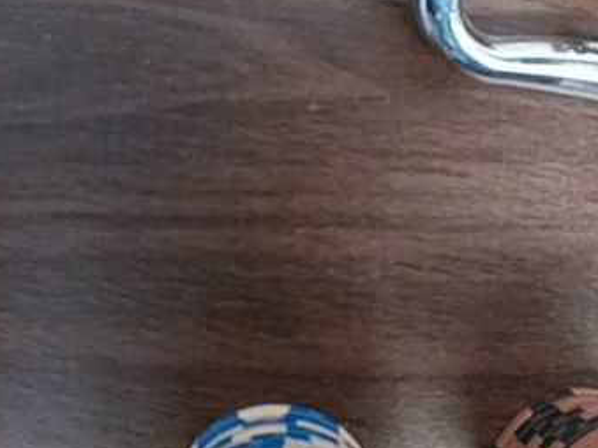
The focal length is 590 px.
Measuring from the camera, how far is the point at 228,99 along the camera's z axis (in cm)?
11.1

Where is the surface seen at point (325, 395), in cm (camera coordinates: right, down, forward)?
(0.5, 3.4, 11.4)

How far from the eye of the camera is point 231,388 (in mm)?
113

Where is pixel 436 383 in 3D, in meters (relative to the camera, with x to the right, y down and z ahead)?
(0.028, 0.032, 0.115)

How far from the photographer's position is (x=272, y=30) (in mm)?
111

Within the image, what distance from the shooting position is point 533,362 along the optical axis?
11.6 cm

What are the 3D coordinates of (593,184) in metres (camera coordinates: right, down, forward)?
(0.062, -0.009, 0.115)

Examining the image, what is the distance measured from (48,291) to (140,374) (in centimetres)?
2.5

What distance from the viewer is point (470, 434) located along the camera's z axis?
11.5 cm

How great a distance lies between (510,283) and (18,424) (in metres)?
0.11

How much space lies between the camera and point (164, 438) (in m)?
0.11

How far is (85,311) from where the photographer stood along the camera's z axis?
0.366 feet

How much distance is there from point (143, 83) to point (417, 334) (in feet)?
0.24

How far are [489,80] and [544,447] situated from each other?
7.0cm

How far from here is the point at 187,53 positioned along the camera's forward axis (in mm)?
111

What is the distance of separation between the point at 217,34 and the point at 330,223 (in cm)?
4.3

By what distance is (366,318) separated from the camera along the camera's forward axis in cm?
11.4

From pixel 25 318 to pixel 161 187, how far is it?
39 mm
